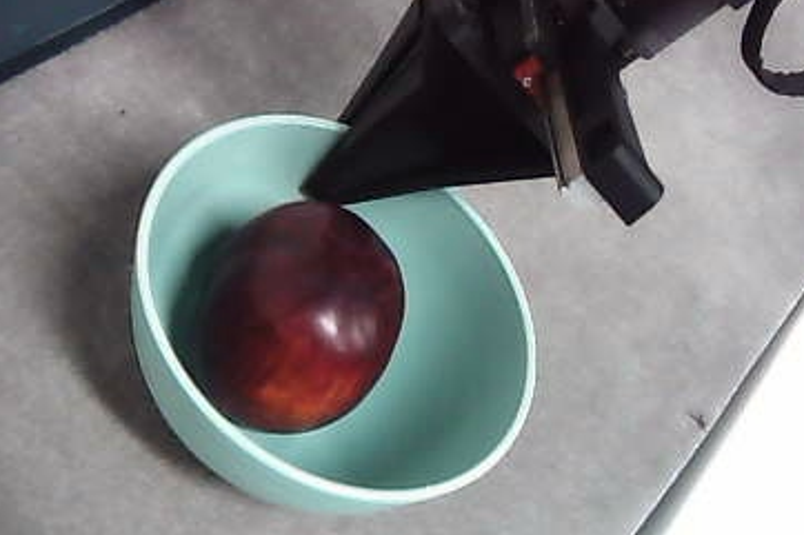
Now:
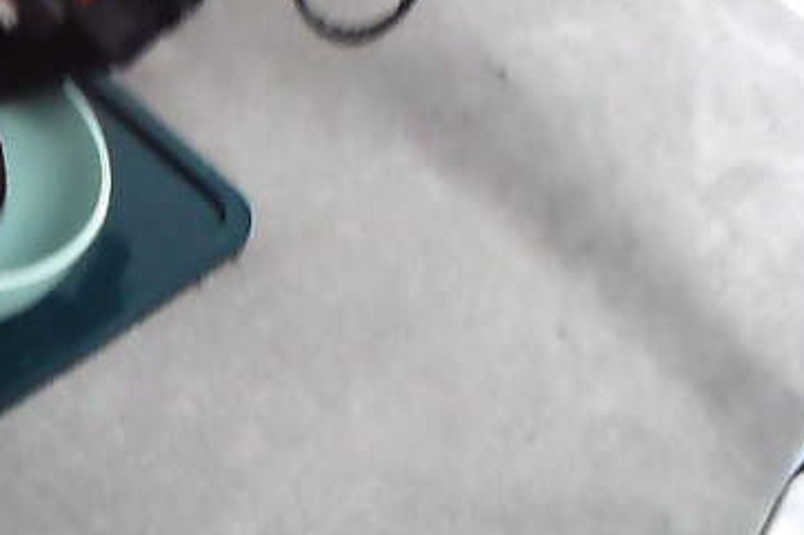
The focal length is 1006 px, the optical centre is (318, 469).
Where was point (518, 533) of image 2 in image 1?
[539, 288]
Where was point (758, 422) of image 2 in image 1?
[803, 202]
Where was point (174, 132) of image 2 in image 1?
out of view
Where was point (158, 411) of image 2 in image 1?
[162, 108]
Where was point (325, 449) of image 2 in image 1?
hidden
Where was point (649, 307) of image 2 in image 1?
[707, 63]
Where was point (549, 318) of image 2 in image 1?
hidden
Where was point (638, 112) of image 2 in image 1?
out of view
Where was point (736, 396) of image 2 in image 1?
[785, 171]
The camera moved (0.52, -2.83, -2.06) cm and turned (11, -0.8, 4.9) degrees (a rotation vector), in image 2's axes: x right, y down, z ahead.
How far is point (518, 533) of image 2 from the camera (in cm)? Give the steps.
In image 1: (539, 288)
Lens distortion: small
Corrected for the turn = (539, 288) rotated by (-11, 0.8, -4.9) degrees = (542, 464)
Disparity in y = 464 − 533 = -69 px
Pixels from centre = 464 − 469 = -5 px
Depth = (focal length × move down − pixels from centre × move ahead) / disparity = (1006 × (-2.83) − (-5) × (-2.06)) / (-69) = (-2846.98 − 10.3) / (-69) = -2857.28 / (-69) = 41.4 cm
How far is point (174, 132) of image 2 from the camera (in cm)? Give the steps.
In image 1: out of view, so can't triangulate
Depth ≈ 46.9 cm
